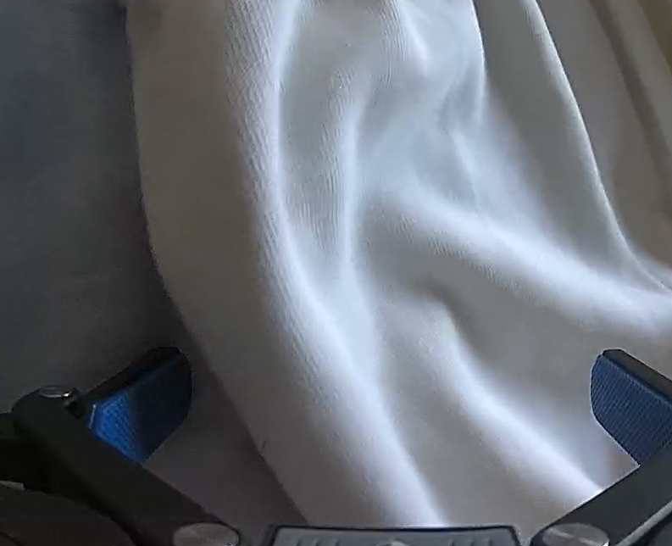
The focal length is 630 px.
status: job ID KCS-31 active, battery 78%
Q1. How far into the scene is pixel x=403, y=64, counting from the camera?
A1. 7.0in

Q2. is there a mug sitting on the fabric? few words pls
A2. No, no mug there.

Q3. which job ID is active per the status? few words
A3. Job KCS-31

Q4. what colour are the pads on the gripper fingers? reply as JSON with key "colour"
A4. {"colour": "blue"}

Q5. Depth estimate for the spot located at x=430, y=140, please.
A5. 7.9in

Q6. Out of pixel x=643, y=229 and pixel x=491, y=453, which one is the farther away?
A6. pixel x=643, y=229

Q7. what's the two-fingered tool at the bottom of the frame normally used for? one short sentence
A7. It's used to grasp and hold objects.

